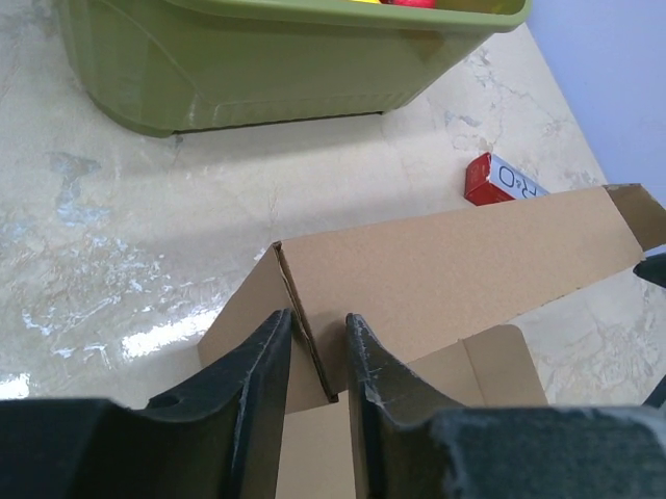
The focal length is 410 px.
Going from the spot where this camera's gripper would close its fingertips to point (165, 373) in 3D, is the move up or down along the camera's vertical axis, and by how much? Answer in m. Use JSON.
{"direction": "down", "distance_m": 0.059}

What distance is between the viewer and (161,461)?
1.86 inches

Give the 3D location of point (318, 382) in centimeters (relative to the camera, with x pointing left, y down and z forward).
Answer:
(0.7, 4.4, 13.8)

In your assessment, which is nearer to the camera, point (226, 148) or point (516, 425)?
point (516, 425)

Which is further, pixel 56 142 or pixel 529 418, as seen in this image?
pixel 56 142

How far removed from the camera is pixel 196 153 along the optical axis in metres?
0.34

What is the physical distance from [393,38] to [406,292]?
0.21 metres

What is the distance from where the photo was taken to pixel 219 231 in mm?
328

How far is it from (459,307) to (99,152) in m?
0.28

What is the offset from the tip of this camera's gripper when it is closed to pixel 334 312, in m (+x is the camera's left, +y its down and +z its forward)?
(-0.006, -0.002, 0.002)

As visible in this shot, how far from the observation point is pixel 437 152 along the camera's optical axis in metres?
0.49

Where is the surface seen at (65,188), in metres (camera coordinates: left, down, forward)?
(0.193, -0.045, 0.283)

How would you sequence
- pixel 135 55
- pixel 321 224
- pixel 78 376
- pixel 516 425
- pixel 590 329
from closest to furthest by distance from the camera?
pixel 516 425
pixel 135 55
pixel 78 376
pixel 321 224
pixel 590 329

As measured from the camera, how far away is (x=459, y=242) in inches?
7.71

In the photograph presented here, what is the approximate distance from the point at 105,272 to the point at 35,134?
0.364ft

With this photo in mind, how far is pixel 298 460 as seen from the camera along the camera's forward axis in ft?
0.99

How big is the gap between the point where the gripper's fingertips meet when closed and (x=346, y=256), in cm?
3.0

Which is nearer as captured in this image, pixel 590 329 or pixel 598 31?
pixel 590 329

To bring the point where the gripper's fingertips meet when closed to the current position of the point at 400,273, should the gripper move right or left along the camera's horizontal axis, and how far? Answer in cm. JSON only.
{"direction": "right", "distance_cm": 3.4}

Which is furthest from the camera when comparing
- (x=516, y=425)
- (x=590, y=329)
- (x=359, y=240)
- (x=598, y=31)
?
(x=598, y=31)

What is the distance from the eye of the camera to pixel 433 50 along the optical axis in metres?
0.33

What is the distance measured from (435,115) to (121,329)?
42.3 centimetres

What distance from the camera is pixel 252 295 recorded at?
182 millimetres

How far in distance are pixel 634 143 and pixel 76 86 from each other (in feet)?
2.61

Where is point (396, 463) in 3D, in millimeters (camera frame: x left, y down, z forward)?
(-7, 27, 51)

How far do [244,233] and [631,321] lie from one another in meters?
0.58

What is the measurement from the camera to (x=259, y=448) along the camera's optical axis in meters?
0.09
